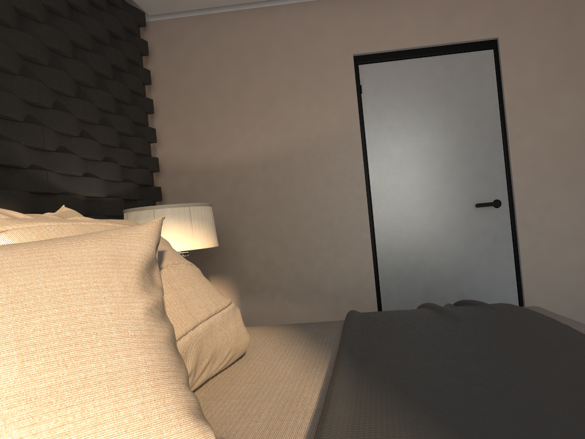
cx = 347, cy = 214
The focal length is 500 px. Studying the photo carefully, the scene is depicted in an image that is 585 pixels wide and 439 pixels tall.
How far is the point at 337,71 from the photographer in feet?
11.5

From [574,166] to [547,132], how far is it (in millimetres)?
289

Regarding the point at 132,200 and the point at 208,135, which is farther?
the point at 208,135

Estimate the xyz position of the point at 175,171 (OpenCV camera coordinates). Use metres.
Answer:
(-1.23, -0.31, 3.58)

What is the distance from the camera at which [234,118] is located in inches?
140

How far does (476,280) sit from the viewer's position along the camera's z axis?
3.48 metres

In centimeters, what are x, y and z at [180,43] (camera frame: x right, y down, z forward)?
(-119, -122, 358)

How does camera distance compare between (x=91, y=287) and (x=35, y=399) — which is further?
(x=91, y=287)

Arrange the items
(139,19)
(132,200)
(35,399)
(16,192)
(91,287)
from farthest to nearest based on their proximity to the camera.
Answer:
(139,19) > (132,200) > (16,192) > (91,287) > (35,399)

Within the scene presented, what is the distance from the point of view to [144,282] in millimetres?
786

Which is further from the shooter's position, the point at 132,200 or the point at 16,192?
the point at 132,200

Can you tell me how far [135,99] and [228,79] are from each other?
0.64m

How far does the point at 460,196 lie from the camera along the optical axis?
3493 mm

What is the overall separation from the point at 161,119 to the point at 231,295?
53.2 inches

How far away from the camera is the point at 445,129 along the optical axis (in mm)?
3503

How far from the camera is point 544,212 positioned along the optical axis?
3400mm

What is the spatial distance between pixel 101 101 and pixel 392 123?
183 cm

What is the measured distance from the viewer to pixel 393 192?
352cm

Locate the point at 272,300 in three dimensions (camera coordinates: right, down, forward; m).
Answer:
(-0.53, 0.61, 3.53)

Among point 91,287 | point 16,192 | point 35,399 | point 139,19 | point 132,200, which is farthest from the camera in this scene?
point 139,19

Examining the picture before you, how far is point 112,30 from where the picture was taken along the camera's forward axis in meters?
2.98

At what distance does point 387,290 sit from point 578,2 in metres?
2.34

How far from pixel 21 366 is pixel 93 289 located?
14cm
